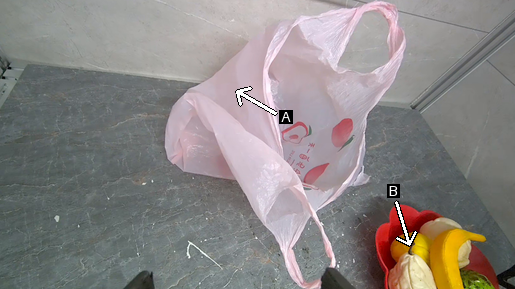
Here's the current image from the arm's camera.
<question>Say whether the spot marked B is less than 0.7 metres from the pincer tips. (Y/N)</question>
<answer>Y</answer>
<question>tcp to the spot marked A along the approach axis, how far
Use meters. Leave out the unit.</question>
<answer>0.340</answer>
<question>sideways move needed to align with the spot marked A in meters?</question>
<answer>right: 0.003</answer>
